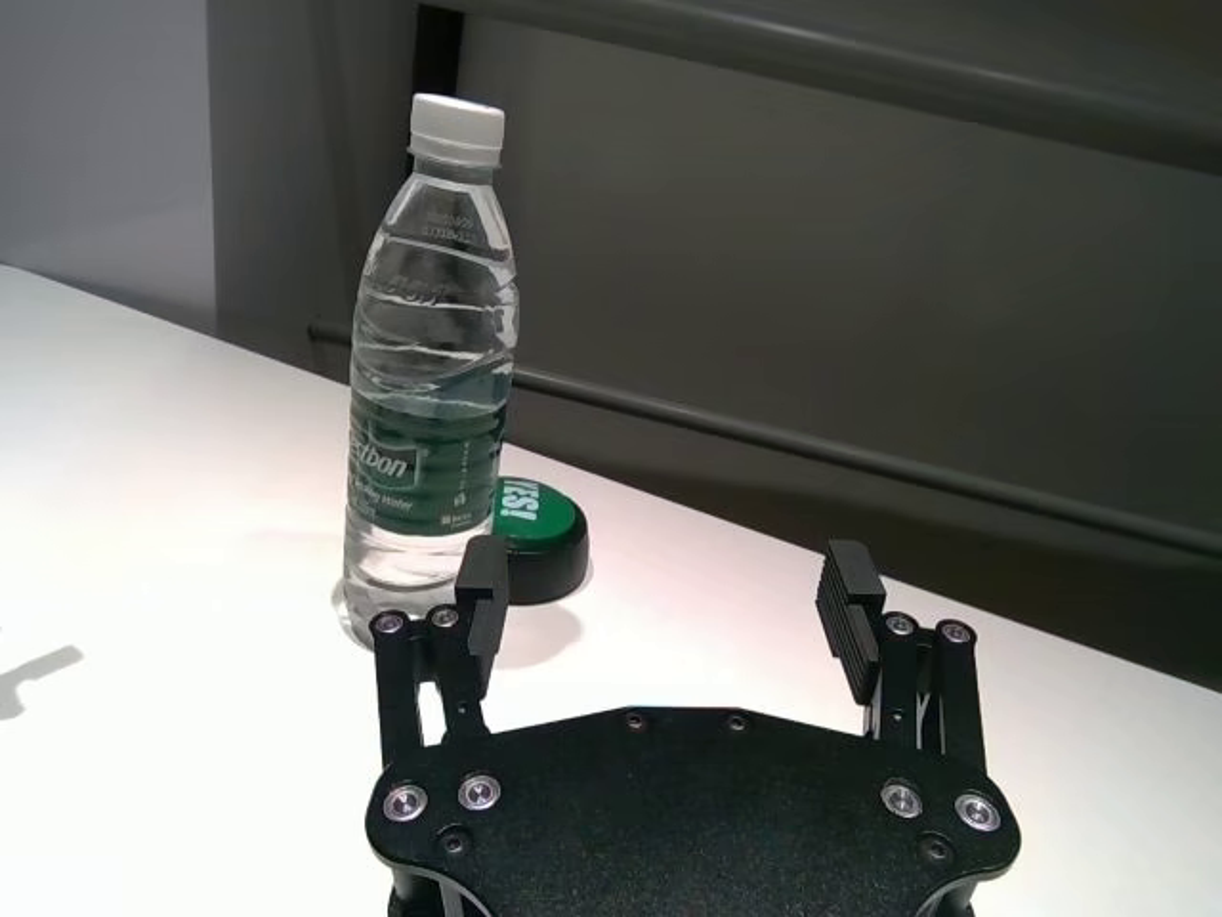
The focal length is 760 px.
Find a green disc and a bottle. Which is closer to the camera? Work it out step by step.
Green disc: at (545, 520), depth ≈ 39.2 cm
Bottle: at (422, 383), depth ≈ 27.3 cm
Compare the depths: 27.3 < 39.2
Closer: bottle
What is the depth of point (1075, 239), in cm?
79.3
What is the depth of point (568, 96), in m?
0.84
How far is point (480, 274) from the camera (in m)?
0.27
